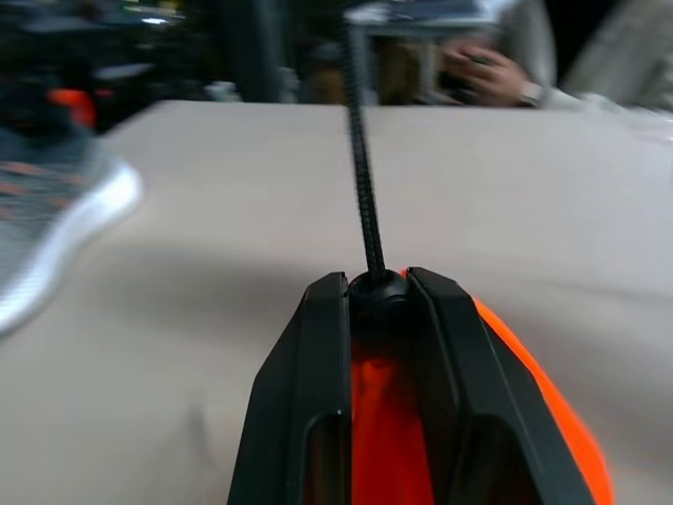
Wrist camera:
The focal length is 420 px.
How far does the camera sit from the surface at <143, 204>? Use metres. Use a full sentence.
The estimated depth of the surface at <143, 204> from the camera is 0.431 metres.
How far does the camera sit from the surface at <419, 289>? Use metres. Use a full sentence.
The estimated depth of the surface at <419, 289> from the camera is 0.086 metres.
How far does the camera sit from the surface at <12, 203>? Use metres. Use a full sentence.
The estimated depth of the surface at <12, 203> from the camera is 0.319 metres.
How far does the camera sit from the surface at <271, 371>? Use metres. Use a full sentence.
The estimated depth of the surface at <271, 371> from the camera is 0.067 metres.
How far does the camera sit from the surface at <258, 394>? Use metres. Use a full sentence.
The estimated depth of the surface at <258, 394> from the camera is 0.064 metres.
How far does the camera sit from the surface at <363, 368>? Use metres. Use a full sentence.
The estimated depth of the surface at <363, 368> from the camera is 0.090 metres.
